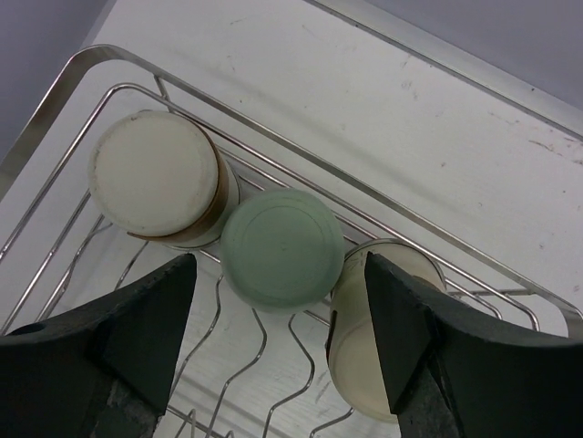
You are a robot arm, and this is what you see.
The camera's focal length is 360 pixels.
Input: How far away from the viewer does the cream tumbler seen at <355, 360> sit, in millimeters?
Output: 167
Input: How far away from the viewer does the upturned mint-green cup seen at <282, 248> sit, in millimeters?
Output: 156
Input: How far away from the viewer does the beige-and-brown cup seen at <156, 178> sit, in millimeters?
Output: 176
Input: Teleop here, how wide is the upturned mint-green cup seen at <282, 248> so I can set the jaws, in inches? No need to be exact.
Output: 2
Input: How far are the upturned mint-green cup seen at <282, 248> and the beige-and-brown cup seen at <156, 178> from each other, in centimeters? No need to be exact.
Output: 7
